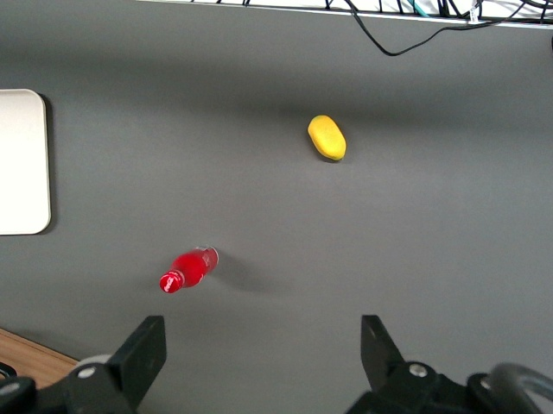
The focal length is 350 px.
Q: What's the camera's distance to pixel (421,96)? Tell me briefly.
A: Depth: 618 millimeters.
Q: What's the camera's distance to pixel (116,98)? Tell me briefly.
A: Depth: 626 millimeters.
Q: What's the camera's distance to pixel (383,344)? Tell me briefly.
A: Depth: 118 millimeters.
